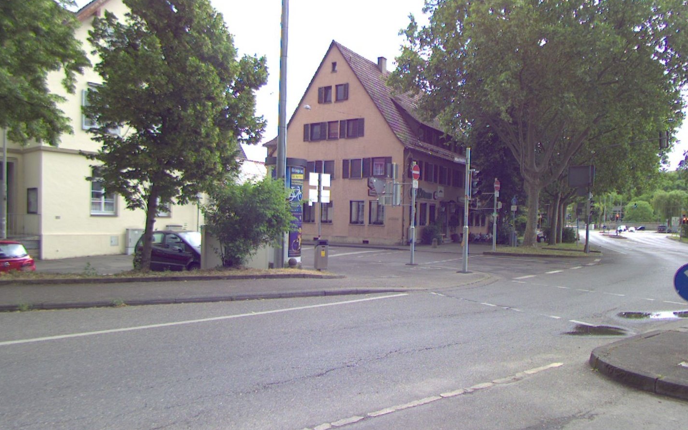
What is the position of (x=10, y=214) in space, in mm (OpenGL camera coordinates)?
(-15024, 17, -21764)

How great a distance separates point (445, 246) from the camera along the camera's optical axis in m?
28.5

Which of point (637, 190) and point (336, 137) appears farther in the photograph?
point (637, 190)

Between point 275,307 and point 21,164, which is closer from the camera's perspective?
point 275,307

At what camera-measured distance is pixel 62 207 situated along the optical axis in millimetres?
21156

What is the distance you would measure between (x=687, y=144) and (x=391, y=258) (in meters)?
79.9

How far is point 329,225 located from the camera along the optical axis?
1399 inches

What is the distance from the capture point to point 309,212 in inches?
1454

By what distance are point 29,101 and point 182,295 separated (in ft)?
26.5

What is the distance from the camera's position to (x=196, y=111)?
31.8 feet

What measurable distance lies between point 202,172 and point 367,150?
24.4 meters

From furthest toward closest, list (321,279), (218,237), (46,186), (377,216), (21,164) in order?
(377,216)
(21,164)
(46,186)
(218,237)
(321,279)

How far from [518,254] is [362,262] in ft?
32.0

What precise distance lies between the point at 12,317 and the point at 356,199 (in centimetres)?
3092

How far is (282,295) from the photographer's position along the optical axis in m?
9.37

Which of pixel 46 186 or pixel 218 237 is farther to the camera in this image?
pixel 46 186

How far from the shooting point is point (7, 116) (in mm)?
15164

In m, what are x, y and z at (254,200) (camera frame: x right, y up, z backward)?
(-2.22, 0.35, -11.91)

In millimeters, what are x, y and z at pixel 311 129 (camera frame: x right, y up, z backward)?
(-2452, 6328, -36938)

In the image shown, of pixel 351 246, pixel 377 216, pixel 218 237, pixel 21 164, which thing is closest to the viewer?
pixel 218 237

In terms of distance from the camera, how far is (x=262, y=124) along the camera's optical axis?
1180 centimetres

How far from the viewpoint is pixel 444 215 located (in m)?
38.8

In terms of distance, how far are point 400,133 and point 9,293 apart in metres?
27.8
